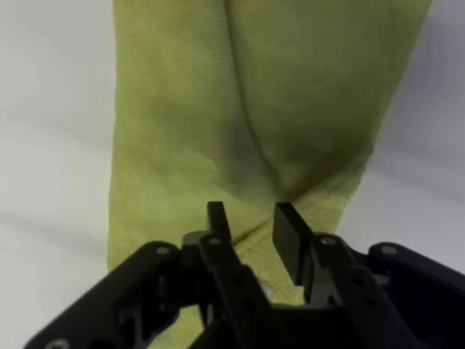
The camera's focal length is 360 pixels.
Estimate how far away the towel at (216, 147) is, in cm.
19.3
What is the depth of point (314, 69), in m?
0.17
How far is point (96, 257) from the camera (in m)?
0.24
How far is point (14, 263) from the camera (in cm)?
24.4
